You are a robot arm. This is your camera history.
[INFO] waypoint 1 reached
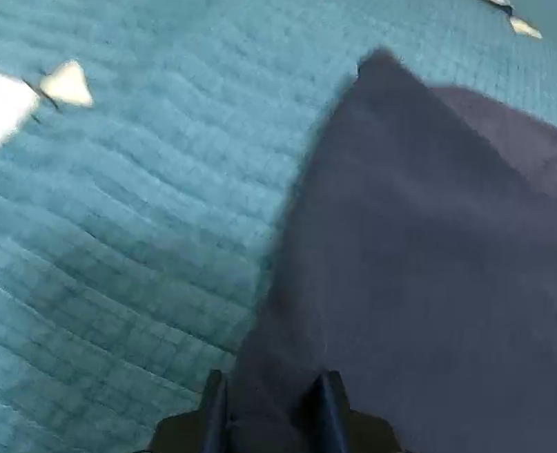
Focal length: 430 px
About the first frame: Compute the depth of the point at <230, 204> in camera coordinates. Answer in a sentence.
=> Looking through the camera, the point at <230, 204> is about 17.0 cm away.
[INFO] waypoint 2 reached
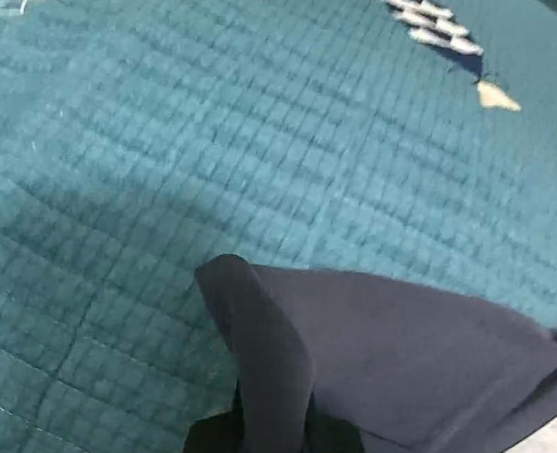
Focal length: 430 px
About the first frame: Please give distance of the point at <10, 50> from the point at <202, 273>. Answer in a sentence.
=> The point at <202, 273> lies at a distance from the point at <10, 50> of about 19.1 cm.
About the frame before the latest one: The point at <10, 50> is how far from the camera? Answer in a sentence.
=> Relative to the camera, the point at <10, 50> sits at a depth of 20.4 cm.
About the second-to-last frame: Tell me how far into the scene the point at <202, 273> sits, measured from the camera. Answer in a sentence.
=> The camera sees the point at <202, 273> at a depth of 15.4 cm.
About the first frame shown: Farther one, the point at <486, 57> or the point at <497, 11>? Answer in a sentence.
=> Of the point at <486, 57> and the point at <497, 11>, the one farther from the camera is the point at <497, 11>.
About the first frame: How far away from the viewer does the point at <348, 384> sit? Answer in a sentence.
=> Judging by eye, the point at <348, 384> is 13.2 cm from the camera.
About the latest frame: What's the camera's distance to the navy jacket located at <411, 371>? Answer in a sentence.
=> Relative to the camera, the navy jacket located at <411, 371> sits at a depth of 14.1 cm.
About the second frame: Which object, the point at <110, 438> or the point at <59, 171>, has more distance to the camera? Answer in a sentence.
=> Comparing the point at <110, 438> with the point at <59, 171>, the object at greater depth is the point at <59, 171>.
